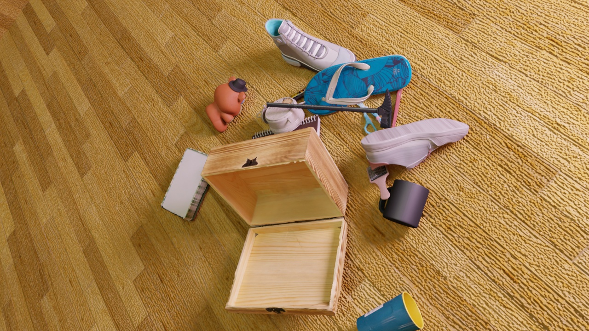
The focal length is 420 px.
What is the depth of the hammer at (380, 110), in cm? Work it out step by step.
Edge pixels: (266, 106), (389, 93)
Physical size across the view ~ 31.0 cm
Apparent size = sqrt((389 - 266)**2 + (106 - 93)**2) = 124 px
Distance = focal length * physical size / apparent size = 420 * 31.0 / 124 = 105.0 cm
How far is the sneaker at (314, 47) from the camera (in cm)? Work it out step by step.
Edge pixels: (268, 20), (354, 61)
Physical size across the view ~ 25.5 cm
Apparent size = sqrt((354 - 268)**2 + (61 - 20)**2) = 95 px
Distance = focal length * physical size / apparent size = 420 * 25.5 / 95 = 112.7 cm
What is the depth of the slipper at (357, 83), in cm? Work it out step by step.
Edge pixels: (304, 92), (411, 72)
Physical size across the view ~ 27.6 cm
Apparent size = sqrt((411 - 304)**2 + (92 - 72)**2) = 109 px
Distance = focal length * physical size / apparent size = 420 * 27.6 / 109 = 106.3 cm
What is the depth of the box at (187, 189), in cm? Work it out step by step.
Edge pixels: (203, 152), (175, 215)
Physical size across the view ~ 20.5 cm
Apparent size = sqrt((203 - 175)**2 + (215 - 152)**2) = 69 px
Distance = focal length * physical size / apparent size = 420 * 20.5 / 69 = 124.8 cm
